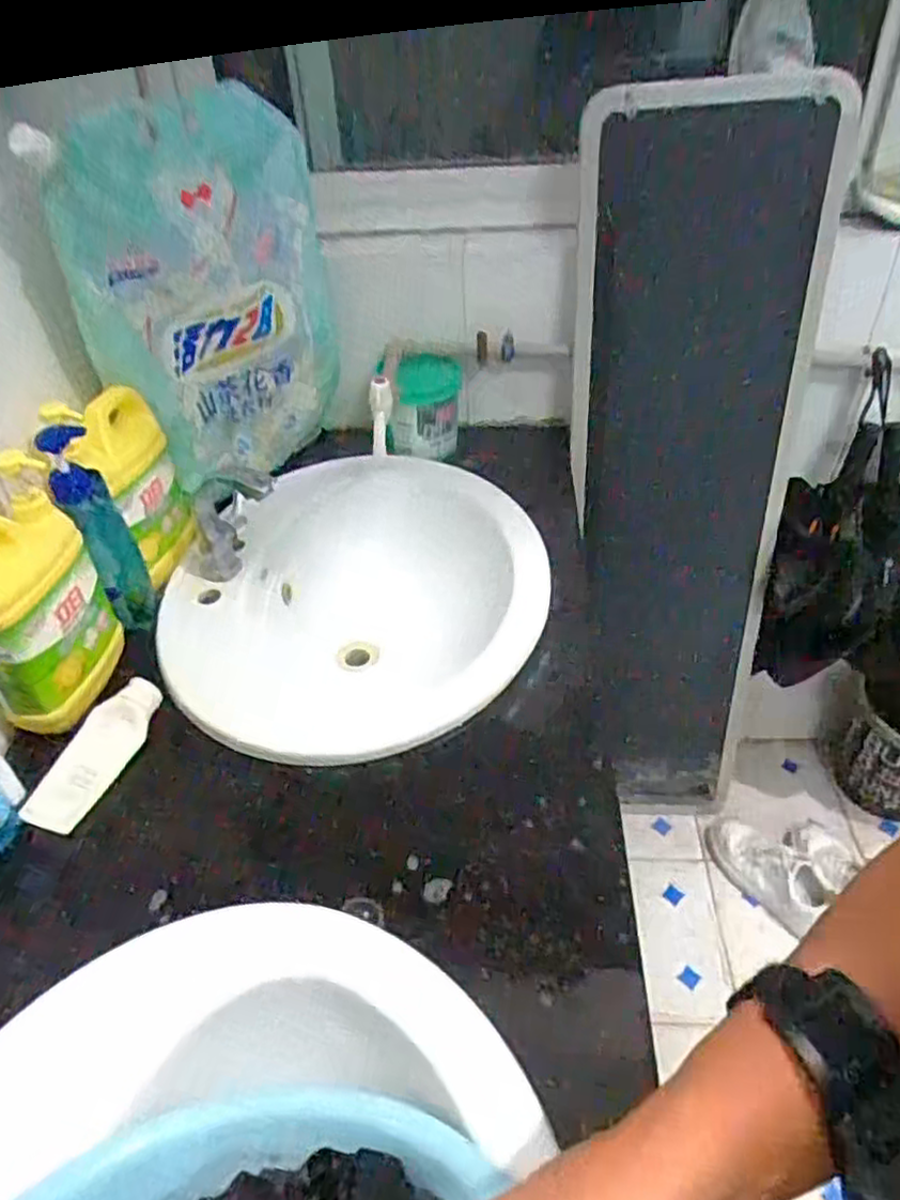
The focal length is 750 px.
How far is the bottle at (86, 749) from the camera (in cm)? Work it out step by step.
Edge pixels: (150, 682), (41, 829)
Actual size ≈ 17.4 cm
Size in pixels = sqrt((150 - 41)^2 + (829 - 682)^2) = 183 px
Depth = focal length * actual size / size in pixels = 750 * 17.4 / 183 = 71.3 cm
